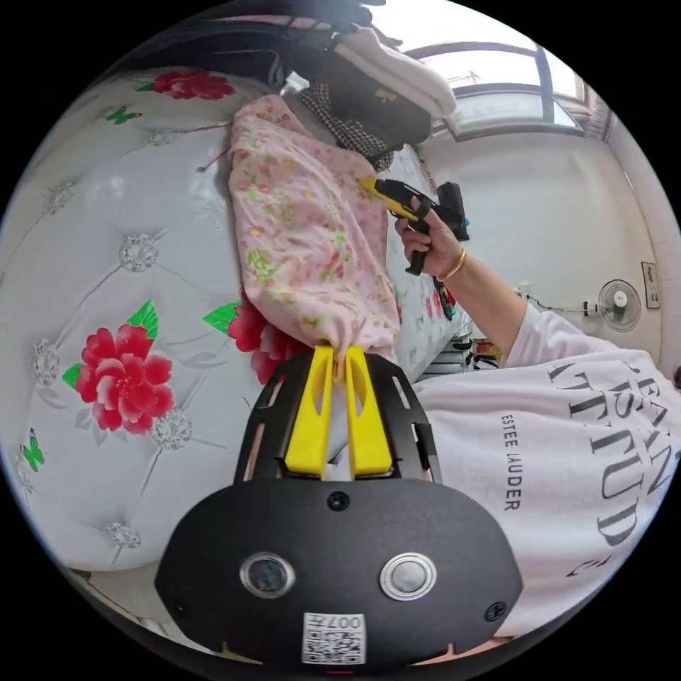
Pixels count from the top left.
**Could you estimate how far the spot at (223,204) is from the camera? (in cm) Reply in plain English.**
Seen from the camera, the spot at (223,204) lies at a depth of 14.2cm.

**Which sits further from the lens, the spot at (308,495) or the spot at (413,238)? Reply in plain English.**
Comparing how far the spot at (413,238) and the spot at (308,495) are from the camera, the farther is the spot at (413,238).

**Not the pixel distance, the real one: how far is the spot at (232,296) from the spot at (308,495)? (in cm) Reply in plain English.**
The spot at (232,296) and the spot at (308,495) sit about 16.5cm from each other.

